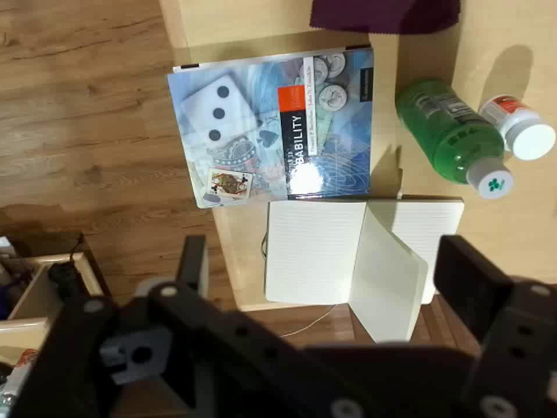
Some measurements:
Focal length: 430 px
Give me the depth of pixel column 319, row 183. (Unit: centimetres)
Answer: Around 58.1 centimetres.
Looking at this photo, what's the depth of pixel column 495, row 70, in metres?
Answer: Close to 0.539 metres.
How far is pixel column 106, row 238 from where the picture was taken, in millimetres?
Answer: Depth: 1613 millimetres.
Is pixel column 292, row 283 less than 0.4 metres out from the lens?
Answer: No.
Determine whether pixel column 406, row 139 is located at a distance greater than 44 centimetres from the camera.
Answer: Yes.
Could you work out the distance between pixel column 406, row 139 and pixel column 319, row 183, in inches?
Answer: Somewhere around 5.1 inches.
